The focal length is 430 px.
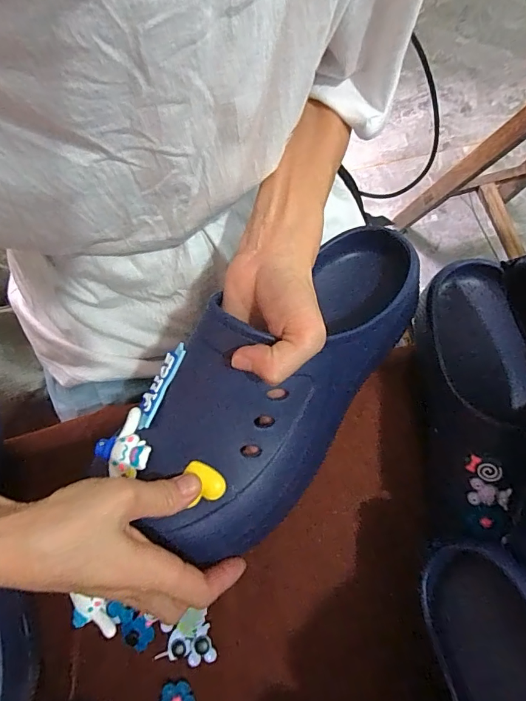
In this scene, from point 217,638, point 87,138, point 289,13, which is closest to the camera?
point 289,13

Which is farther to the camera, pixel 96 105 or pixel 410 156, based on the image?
pixel 410 156

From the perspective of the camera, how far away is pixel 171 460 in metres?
0.287

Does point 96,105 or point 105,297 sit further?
point 105,297

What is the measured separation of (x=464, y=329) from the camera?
381mm

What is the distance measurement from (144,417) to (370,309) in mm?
206

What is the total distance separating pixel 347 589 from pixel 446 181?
34.21 inches

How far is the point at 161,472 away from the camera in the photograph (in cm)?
28.5

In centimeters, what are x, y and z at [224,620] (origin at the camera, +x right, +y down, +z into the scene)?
(-3.0, 20.8, 33.4)

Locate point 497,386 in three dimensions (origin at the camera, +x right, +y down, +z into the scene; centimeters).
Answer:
(19.6, 3.0, 36.5)

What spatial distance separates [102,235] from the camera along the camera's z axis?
0.329 m

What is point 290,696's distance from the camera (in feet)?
1.051

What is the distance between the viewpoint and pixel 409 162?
47.30 inches

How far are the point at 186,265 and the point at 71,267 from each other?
0.104m

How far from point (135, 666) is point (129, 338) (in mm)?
274

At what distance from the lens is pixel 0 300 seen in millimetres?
723

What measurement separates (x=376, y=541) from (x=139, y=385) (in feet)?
0.859

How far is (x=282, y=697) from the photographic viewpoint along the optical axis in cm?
32.2

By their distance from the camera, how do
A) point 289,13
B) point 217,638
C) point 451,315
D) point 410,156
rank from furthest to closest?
point 410,156 → point 451,315 → point 217,638 → point 289,13

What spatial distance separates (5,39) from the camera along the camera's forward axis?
16.8 centimetres

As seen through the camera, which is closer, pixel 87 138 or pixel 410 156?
pixel 87 138

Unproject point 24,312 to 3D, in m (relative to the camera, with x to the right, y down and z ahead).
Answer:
(-0.268, -0.043, 0.476)

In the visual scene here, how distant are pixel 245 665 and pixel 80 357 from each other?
310 millimetres
